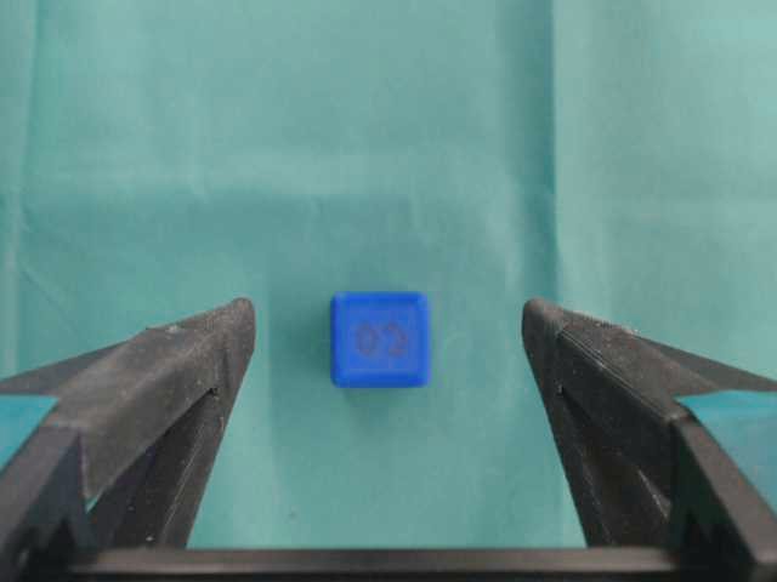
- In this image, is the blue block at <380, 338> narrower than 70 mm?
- Yep
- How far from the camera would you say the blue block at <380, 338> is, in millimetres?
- 309 mm
